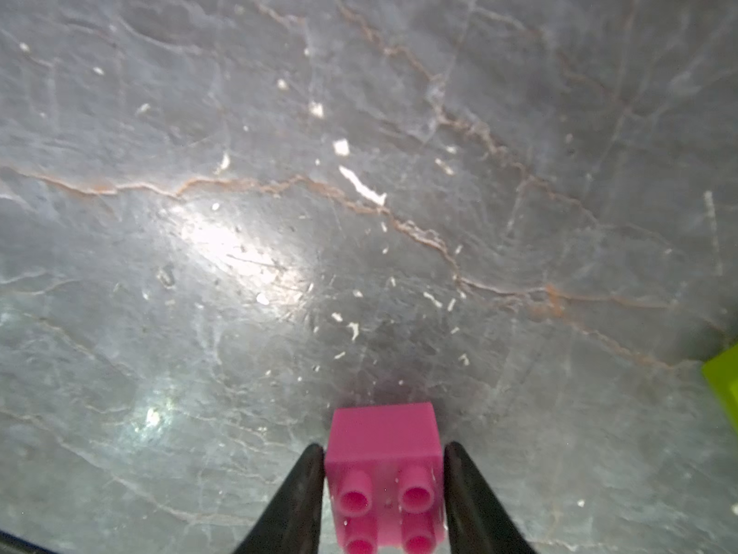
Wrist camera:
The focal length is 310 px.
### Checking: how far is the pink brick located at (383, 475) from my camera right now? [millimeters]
Maybe 81 mm.

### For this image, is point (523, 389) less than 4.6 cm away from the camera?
no

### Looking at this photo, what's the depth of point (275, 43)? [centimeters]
Point (275, 43) sits about 7.2 cm away.

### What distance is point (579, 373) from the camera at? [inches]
Around 3.6 in.

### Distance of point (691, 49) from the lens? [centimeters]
Maybe 6.7 cm.

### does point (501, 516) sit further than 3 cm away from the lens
yes

